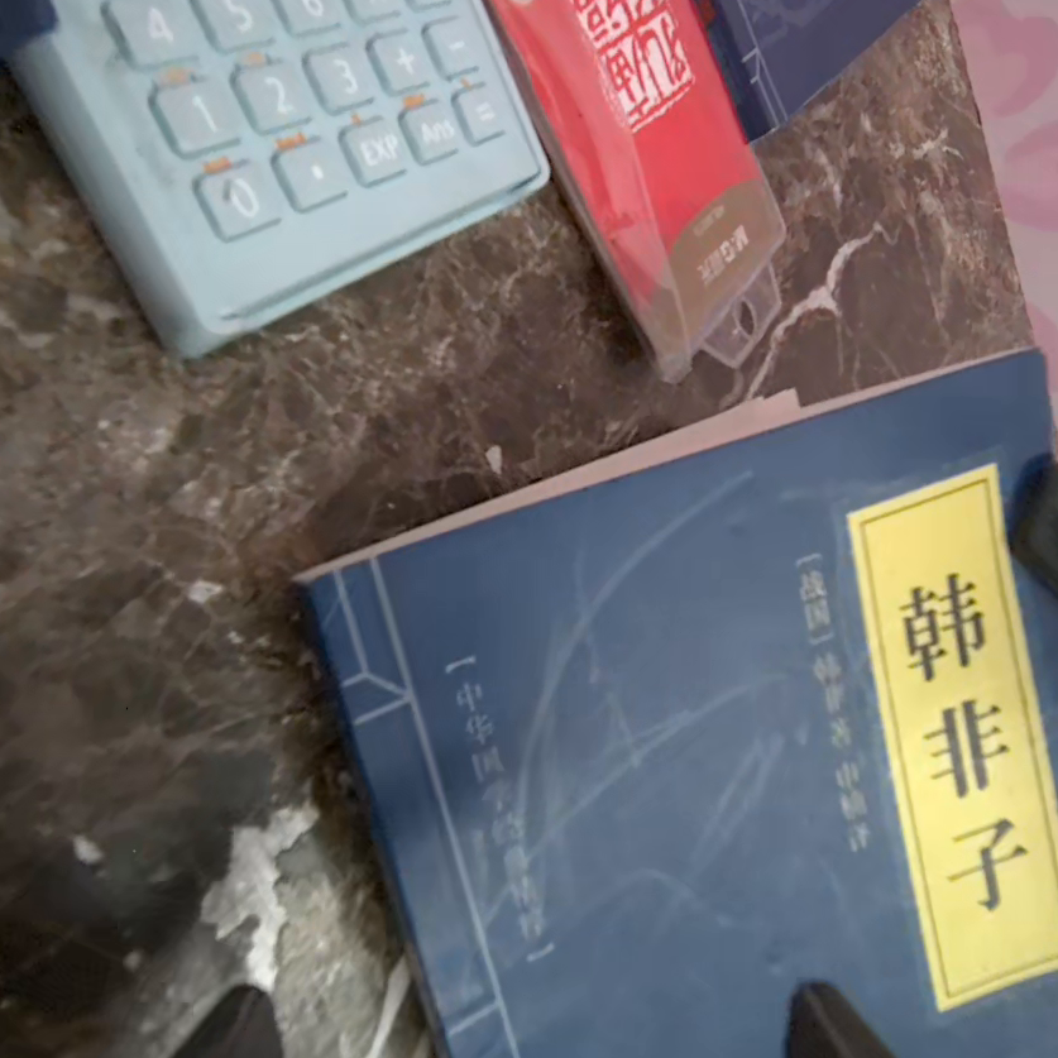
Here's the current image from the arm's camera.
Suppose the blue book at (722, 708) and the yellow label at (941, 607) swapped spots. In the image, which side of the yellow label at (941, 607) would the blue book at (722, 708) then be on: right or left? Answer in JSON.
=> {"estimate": "right"}
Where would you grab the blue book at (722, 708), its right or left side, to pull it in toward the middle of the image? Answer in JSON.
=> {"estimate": "left"}
